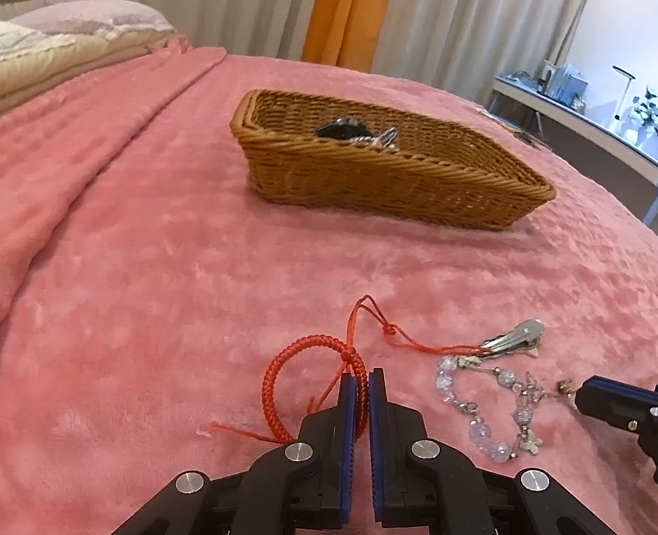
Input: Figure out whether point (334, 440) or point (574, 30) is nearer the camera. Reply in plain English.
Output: Point (334, 440).
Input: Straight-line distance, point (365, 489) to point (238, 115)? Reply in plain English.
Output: My estimate is 0.247 metres.
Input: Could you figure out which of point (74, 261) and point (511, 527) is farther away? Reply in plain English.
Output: Point (74, 261) is further away.
